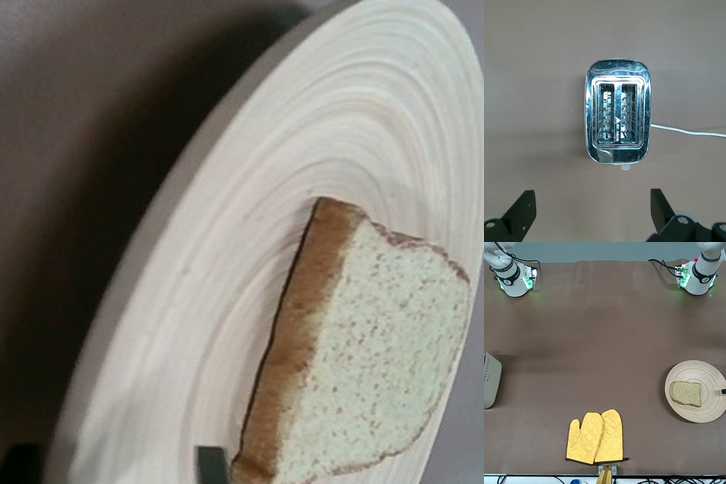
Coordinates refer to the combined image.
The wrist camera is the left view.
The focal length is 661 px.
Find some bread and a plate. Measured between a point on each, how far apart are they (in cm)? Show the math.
Bread: at (365, 354), depth ≈ 27.8 cm
Plate: at (357, 101), depth ≈ 22.3 cm
Offset across the image ≈ 9.6 cm
Depth offset = 27.8 - 22.3 = 5.5 cm
Distance = √(offset across the image² + depth offset²) = √(9.6² + 5.5²) = 11.1 cm
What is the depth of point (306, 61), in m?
0.18
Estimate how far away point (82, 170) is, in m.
0.18
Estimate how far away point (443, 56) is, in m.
0.24
